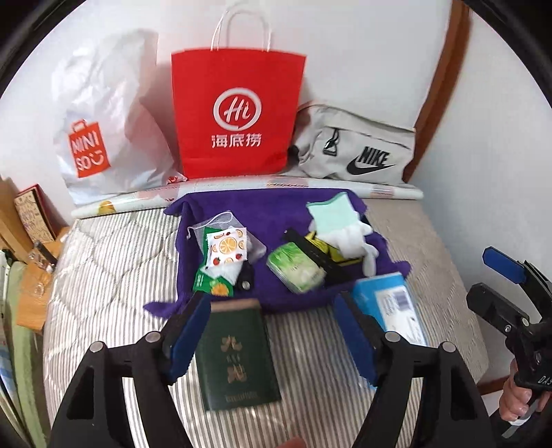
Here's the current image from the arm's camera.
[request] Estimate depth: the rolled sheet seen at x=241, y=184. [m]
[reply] 0.379 m.
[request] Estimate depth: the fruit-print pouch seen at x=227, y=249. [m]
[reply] 0.294 m.
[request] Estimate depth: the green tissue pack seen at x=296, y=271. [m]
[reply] 0.291 m.
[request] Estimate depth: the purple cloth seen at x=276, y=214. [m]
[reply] 0.391 m.
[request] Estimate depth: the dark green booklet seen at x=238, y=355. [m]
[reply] 0.190 m.
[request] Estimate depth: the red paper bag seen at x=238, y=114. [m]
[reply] 0.331 m.
